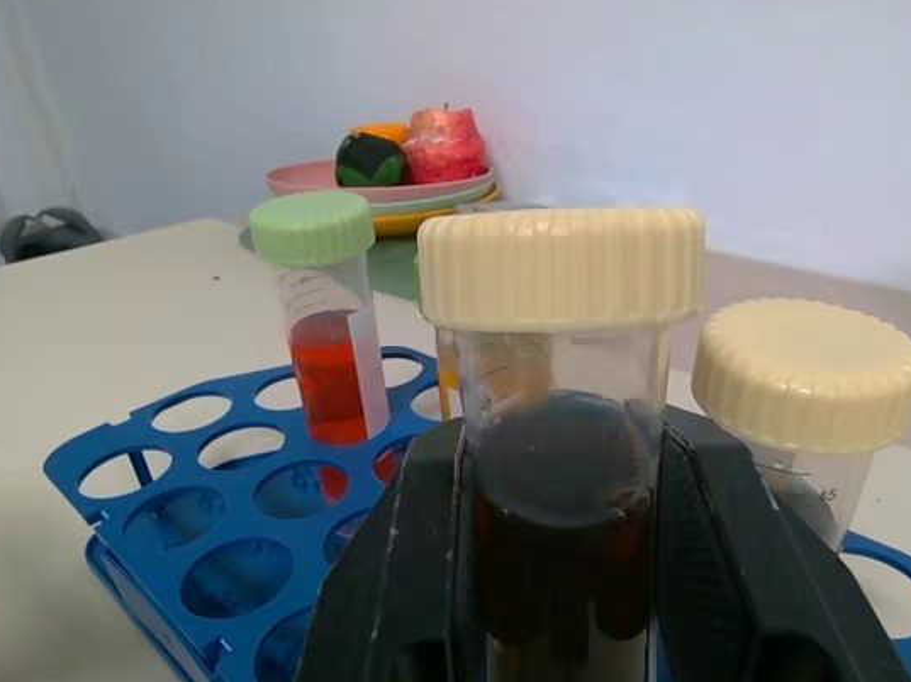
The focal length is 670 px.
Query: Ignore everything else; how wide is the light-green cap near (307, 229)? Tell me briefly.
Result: Roughly 3.2 cm.
